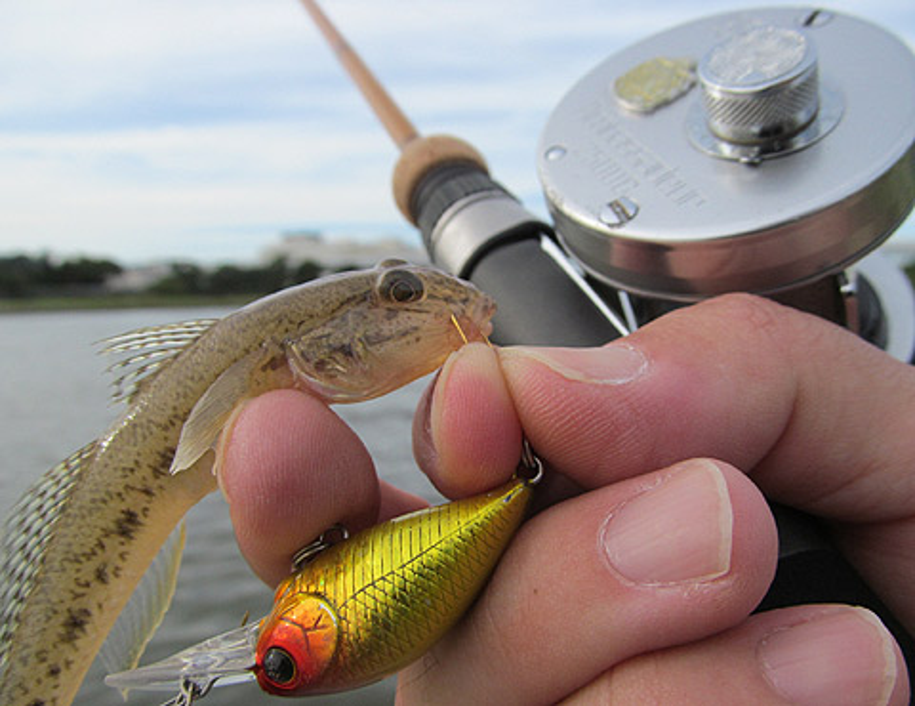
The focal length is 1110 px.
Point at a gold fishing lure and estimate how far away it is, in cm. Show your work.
Pixel: (357, 605)
Endpoints: (113, 685), (536, 479)
Apparent span = sqrt((536 - 113)^2 + (685 - 479)^2) = 470 px
Real span: about 5.2 cm
Distance = focal length * real span / apparent span = 1110 * 5.2 / 470 = 12.3 cm
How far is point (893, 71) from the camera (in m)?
0.147
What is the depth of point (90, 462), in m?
0.150
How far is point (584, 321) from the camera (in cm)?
15.8
